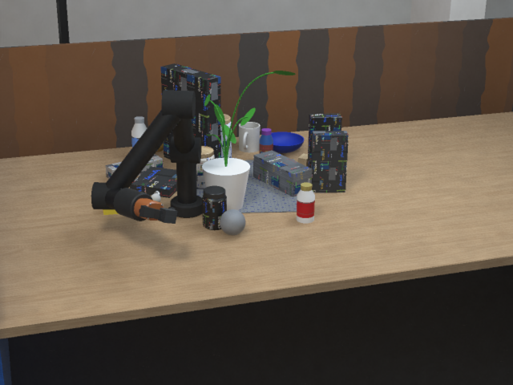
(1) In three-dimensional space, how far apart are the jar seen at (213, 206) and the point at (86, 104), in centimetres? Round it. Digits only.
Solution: 85
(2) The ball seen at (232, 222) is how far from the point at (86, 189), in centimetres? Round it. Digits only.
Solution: 53
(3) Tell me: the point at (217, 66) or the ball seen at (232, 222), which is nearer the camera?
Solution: ball seen at (232, 222)
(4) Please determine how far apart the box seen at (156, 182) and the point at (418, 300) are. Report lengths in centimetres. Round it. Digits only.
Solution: 118
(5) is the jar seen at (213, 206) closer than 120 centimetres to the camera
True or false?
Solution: false
